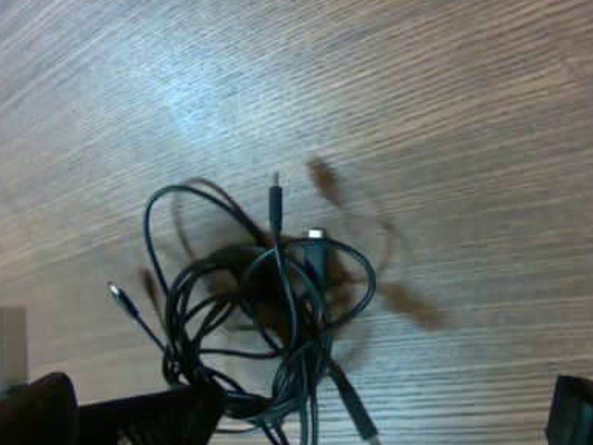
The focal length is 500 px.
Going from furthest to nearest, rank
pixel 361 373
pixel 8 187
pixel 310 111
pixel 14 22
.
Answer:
pixel 8 187
pixel 14 22
pixel 361 373
pixel 310 111

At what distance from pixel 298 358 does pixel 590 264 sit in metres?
0.150

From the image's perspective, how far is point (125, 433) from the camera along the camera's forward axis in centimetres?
22.4

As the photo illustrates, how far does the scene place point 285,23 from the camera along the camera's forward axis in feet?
0.757

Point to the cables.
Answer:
[265,311]

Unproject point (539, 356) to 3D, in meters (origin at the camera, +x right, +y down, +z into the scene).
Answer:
(0.117, 0.064, 0.233)

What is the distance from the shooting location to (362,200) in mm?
245

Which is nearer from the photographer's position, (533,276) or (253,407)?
(533,276)

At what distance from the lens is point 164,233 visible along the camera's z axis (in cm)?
31.3

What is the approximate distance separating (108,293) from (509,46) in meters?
0.297

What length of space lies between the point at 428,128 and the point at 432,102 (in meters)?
0.012

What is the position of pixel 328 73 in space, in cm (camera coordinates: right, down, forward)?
(1.5, -6.9, 23.0)

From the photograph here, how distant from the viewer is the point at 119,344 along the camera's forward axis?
374 mm

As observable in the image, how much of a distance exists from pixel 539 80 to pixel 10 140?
1.076 ft

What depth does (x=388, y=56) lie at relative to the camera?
0.215 meters

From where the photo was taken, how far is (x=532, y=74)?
0.632 feet

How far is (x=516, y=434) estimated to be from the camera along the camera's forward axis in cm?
25.4

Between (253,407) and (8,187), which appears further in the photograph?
(8,187)
